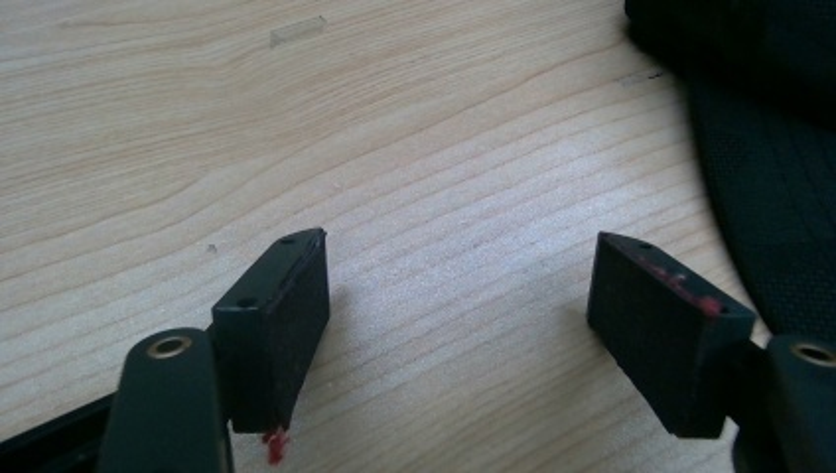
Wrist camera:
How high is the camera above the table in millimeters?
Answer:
Approx. 105 mm.
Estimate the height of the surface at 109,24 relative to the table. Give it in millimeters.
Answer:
Approx. 0 mm.
